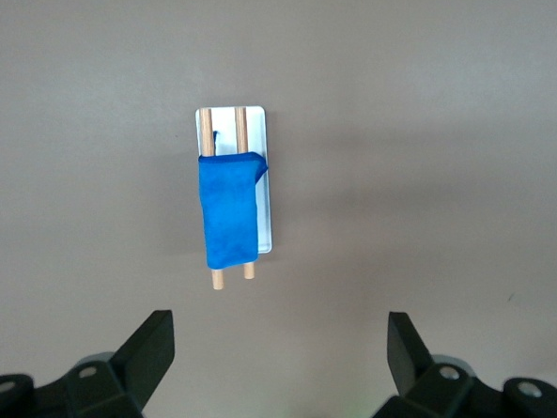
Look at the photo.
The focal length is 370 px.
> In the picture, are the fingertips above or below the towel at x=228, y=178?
below
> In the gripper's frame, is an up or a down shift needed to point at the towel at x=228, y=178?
up
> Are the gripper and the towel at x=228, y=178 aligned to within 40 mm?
no
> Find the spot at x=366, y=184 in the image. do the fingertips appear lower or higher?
lower
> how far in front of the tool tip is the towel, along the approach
314 mm
